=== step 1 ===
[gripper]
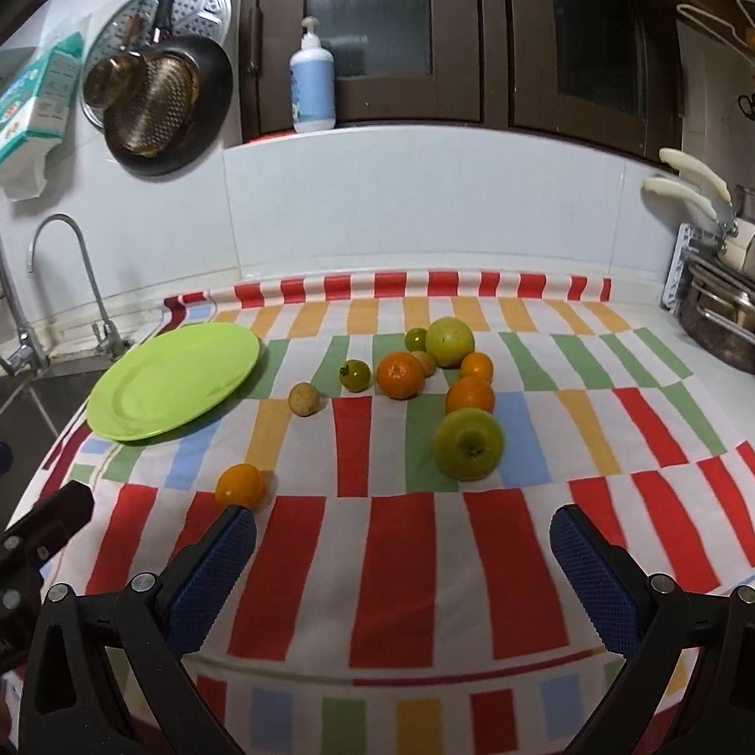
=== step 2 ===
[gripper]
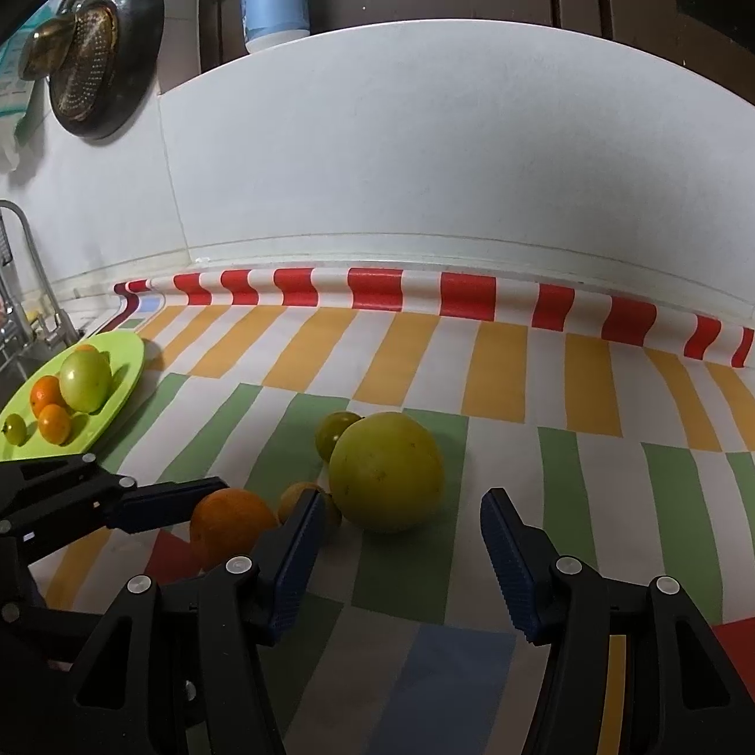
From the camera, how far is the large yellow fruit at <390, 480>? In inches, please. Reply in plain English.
It's roughly 4.9 inches from the lens.

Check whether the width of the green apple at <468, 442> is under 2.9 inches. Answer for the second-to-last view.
yes

